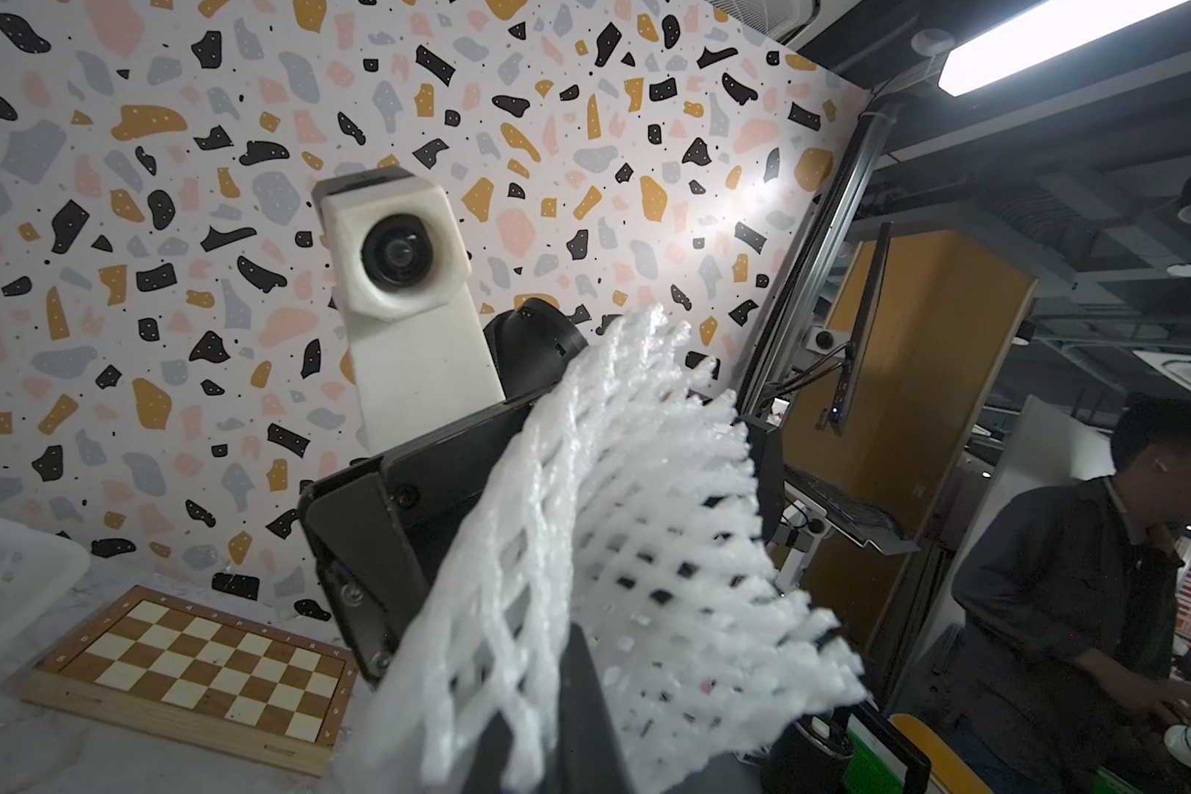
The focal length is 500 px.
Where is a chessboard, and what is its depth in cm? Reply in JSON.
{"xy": [193, 675], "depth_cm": 43.6}
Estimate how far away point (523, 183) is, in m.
0.68
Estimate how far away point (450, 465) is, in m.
0.14
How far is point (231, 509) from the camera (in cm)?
63.1
